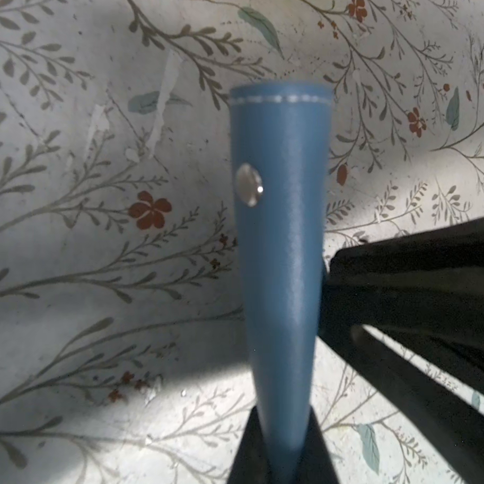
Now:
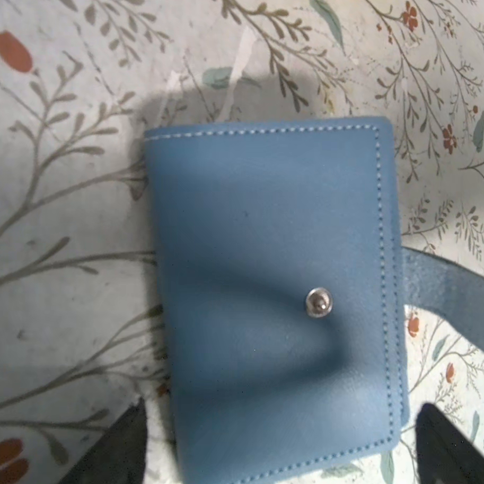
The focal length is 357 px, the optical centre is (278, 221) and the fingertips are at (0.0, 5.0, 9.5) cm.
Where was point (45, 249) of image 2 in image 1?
out of view
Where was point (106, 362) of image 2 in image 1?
[55, 375]
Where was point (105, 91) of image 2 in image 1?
[30, 134]
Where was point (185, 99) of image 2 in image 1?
[112, 128]
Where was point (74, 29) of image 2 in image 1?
out of view
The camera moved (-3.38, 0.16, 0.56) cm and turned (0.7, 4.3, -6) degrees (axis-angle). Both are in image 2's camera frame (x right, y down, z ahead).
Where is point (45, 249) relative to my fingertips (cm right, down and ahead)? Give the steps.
Same point in image 1: out of view, so can't triangulate
Depth ≈ 9.0 cm
Right of the camera = (x - centre x) · depth / focal length = (45 - 278) · 9.0 / 357 = -5.9 cm
Down from the camera = (y - centre y) · depth / focal length = (249 - 221) · 9.0 / 357 = 0.7 cm
Offset = (right, down, depth) - fingertips = (-5.9, 0.7, 9.0) - (0.0, 5.0, 9.5) = (-5.9, -4.3, -0.5) cm
Is that point where the fingertips would close? no
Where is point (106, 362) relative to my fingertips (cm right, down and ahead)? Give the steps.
Same point in image 1: (55, 375)
Lens distortion: small
Without the rotation = (55, 375) rotated by (-0.7, -4.3, 6) degrees = (-2, 362)
Parallax in x = -2 - 106 = -108 px
Pixels from centre = -2 - 278 = -280 px
Depth = (focal length · move right - pixels from centre · move ahead) / parallax = (357 · (-3.38) - (-280) · 0.56) / (-108) = (-1206.66 - (-156.8)) / (-108) = -1049.86 / (-108) = 9.7 cm
Right of the camera ≈ -4.7 cm
Down from the camera ≈ 3.6 cm
Offset = (right, down, depth) - fingertips = (-4.7, 3.6, 9.7) - (0.0, 5.0, 9.5) = (-4.7, -1.4, 0.2) cm
Is that point where the fingertips would close? maybe
